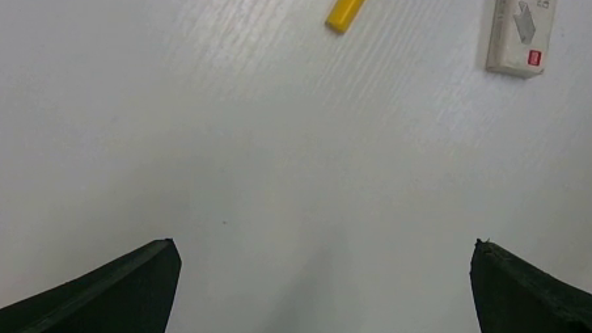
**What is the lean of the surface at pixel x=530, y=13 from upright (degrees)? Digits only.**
88

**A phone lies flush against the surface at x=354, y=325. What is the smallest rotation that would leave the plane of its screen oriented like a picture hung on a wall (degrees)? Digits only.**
90

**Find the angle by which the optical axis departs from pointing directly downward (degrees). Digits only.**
11

